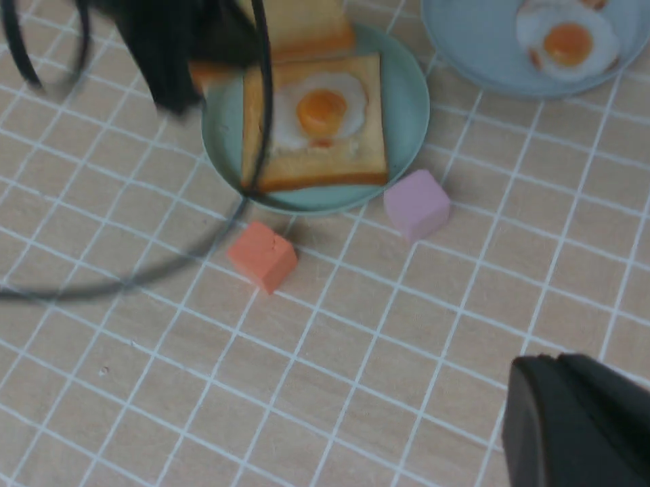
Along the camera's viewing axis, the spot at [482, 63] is 52.3 centimetres out.
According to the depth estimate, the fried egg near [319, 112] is 48.8 centimetres from the camera.
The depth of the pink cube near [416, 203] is 44.2 centimetres.
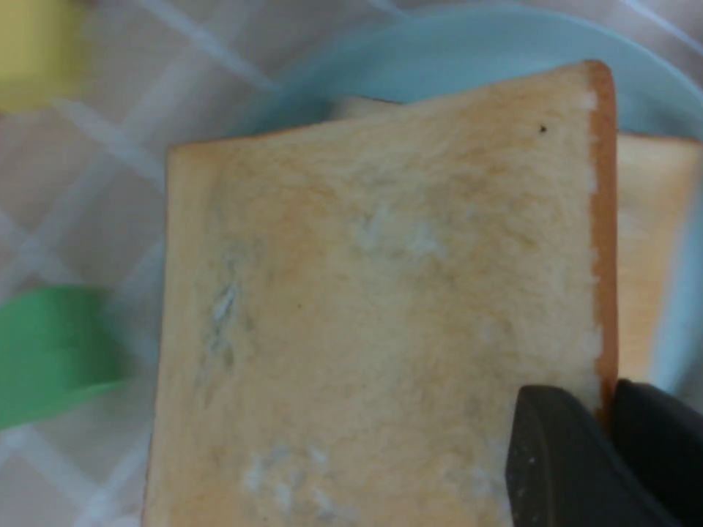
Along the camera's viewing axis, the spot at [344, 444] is 13.5 centimetres out.
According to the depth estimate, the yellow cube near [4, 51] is 22.5 centimetres from the camera.
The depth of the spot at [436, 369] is 13.1 centimetres.
